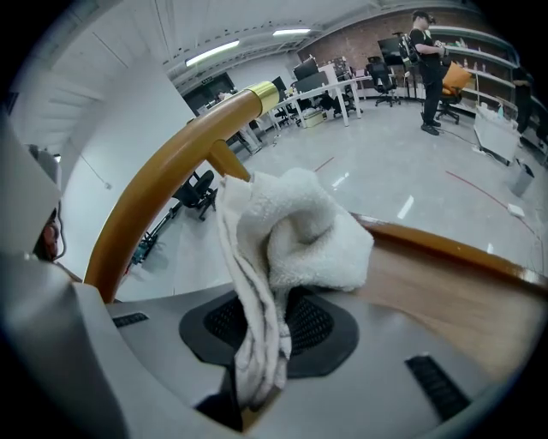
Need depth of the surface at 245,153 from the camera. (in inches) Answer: About 134 inches from the camera.
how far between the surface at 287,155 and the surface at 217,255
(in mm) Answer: It comes to 1785 millimeters.
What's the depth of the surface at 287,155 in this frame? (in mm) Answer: Its depth is about 1990 millimeters.
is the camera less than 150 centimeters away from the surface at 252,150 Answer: Nope.
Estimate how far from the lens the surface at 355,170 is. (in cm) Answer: I'd say 110 centimeters.
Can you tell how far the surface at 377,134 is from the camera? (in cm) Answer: I'd say 132 centimeters.
